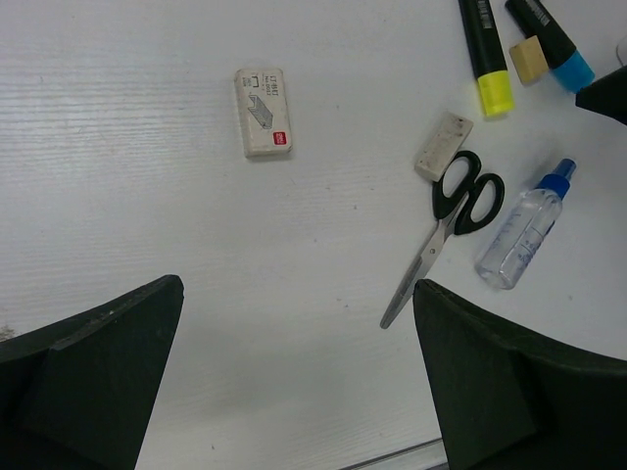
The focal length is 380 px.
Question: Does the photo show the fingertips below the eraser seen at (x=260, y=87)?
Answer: Yes.

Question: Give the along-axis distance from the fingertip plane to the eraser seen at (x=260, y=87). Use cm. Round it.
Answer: 15 cm.

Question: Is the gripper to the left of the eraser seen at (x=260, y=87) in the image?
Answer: No.

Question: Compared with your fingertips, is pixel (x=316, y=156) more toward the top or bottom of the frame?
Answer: Top.

